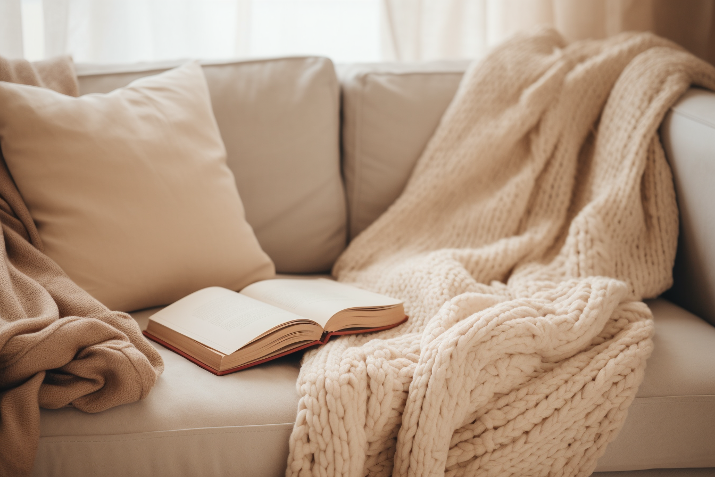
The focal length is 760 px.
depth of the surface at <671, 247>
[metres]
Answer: Around 0.937 m
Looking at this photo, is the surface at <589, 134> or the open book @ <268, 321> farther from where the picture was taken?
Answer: The surface at <589, 134>
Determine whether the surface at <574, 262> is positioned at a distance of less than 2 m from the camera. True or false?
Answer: True
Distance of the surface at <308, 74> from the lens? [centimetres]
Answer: Around 106.3 cm
